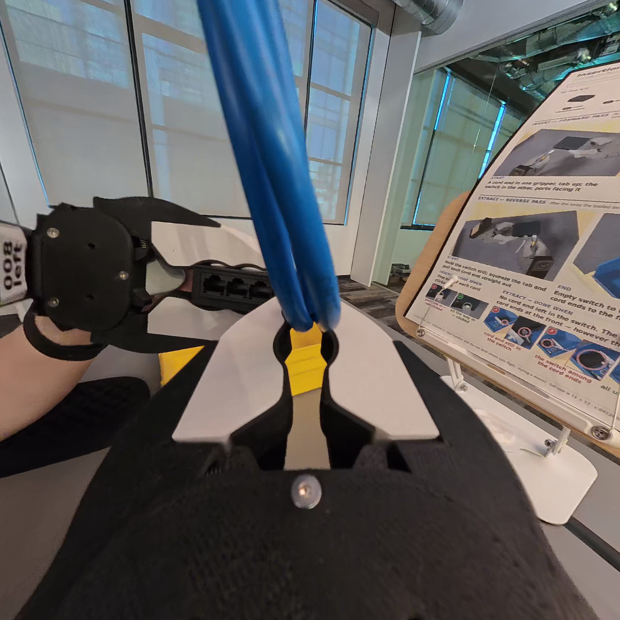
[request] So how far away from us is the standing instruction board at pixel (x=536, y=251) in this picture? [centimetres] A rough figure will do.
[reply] I'd estimate 30cm.
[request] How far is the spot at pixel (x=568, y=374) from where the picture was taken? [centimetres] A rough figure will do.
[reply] 26cm or so.
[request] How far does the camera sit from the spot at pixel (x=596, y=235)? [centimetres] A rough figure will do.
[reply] I'd estimate 27cm.
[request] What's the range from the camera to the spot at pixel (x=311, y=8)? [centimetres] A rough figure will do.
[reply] I'd say 245cm.
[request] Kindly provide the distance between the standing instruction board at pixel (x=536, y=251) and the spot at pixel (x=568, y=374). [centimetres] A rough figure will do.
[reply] Just about 14cm.
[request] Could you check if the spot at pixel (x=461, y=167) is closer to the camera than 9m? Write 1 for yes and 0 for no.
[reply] 1
